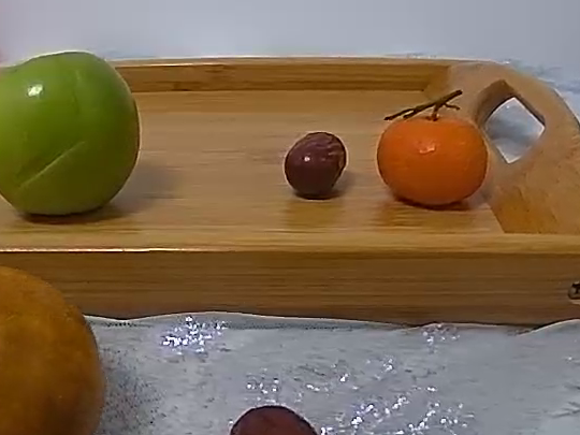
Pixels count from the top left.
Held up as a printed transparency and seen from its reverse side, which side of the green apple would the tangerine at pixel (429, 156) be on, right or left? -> left
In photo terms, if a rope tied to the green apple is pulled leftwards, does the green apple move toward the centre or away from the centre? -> away from the centre
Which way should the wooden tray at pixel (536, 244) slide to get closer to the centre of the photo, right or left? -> left
